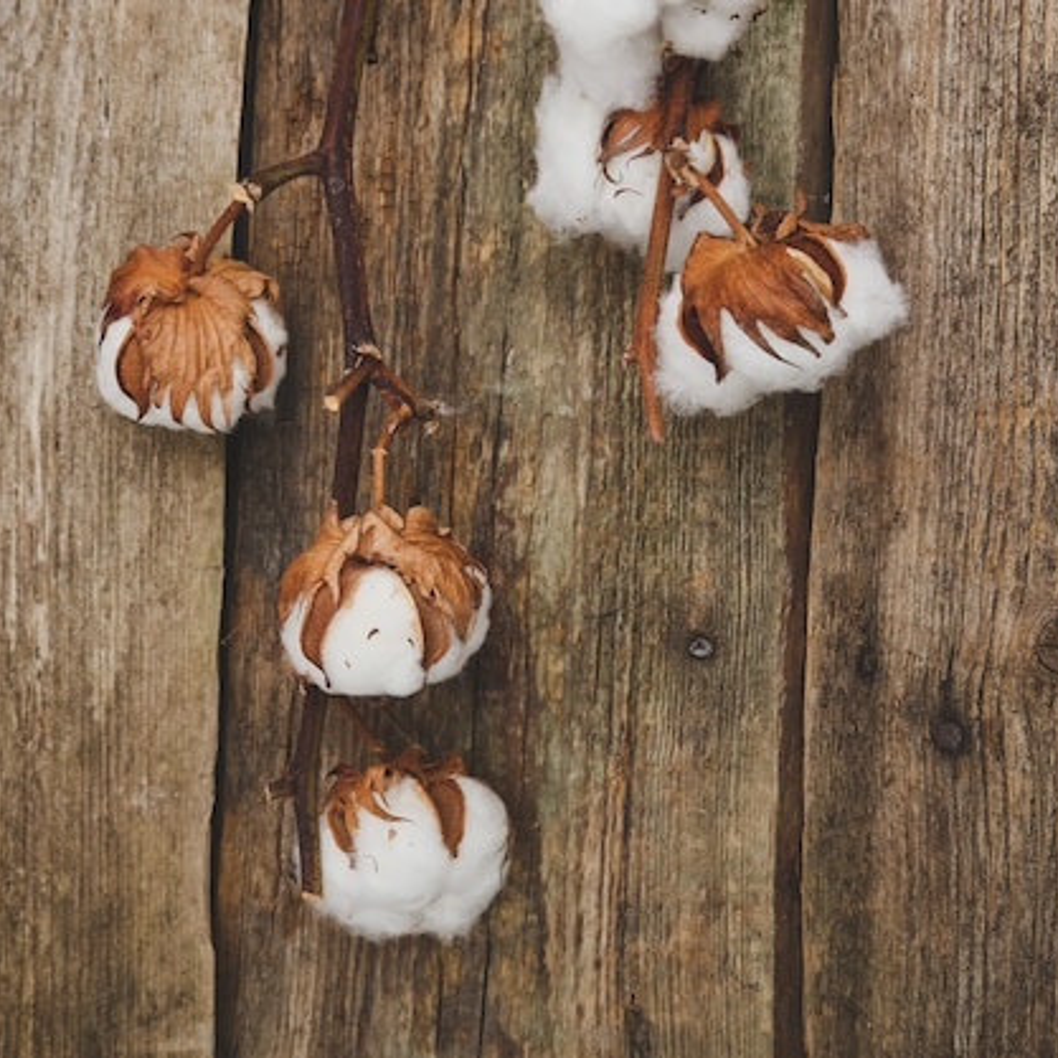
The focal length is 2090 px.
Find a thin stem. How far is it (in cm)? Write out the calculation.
Position in the image: (653, 305)
Opposite edges: (648, 435), (660, 161)
Apparent size = sqrt((660 - 648)^2 + (435 - 161)^2) = 274 px
True size ≈ 6.0 cm
Distance from the camera = focal length * true size / apparent size = 2090 * 6.0 / 274 = 45.8 cm
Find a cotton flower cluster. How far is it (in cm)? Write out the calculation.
Position in the image: (770, 313)
Opposite edges: (655, 371), (881, 260)
Apparent size = sqrt((881 - 655)^2 + (371 - 260)^2) = 252 px
True size ≈ 5.4 cm
Distance from the camera = focal length * true size / apparent size = 2090 * 5.4 / 252 = 44.8 cm
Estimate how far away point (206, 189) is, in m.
0.515
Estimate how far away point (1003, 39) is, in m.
0.479
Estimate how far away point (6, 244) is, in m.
0.523
